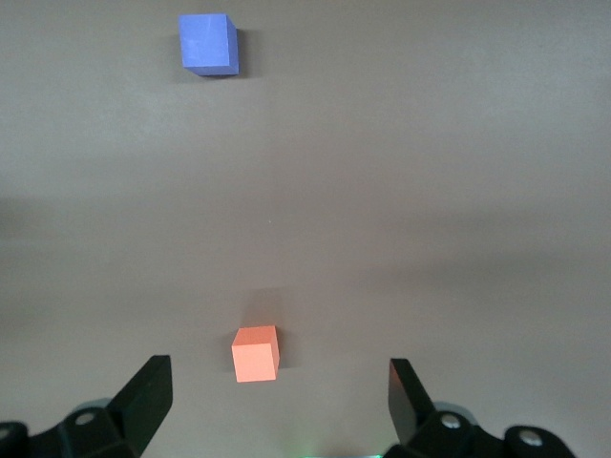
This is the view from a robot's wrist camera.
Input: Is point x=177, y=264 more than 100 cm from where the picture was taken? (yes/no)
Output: No
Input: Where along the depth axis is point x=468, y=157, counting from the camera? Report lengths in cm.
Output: About 54.3 cm.
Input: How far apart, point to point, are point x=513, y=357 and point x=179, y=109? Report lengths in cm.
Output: 66.7 cm or so.
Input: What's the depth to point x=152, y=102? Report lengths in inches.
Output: The camera is 20.9 in from point x=152, y=102.
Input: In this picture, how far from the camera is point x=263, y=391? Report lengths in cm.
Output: It's about 64.3 cm away.
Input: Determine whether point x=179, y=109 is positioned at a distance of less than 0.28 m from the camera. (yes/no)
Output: No
